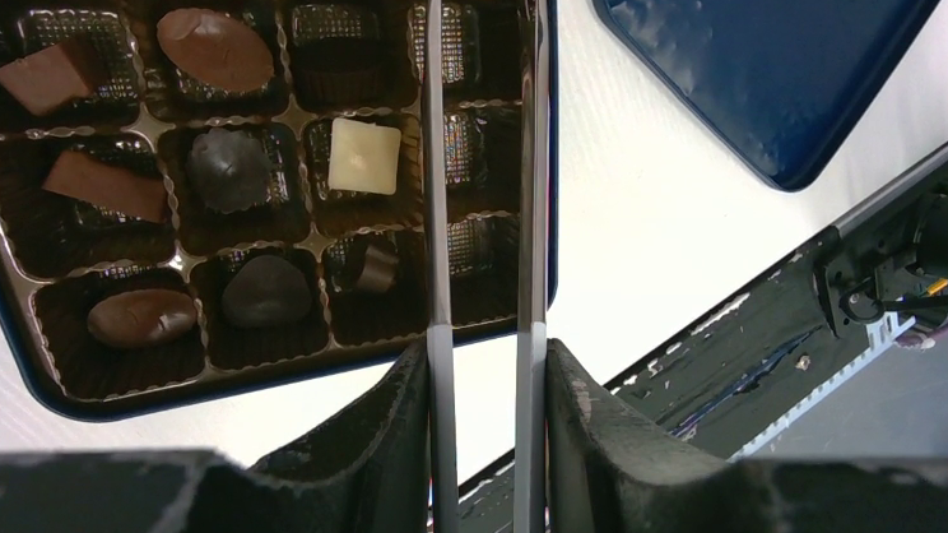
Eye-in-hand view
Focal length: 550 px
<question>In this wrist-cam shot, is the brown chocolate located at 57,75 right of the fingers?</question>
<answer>No.</answer>
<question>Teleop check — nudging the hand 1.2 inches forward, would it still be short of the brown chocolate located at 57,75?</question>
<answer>Yes.</answer>
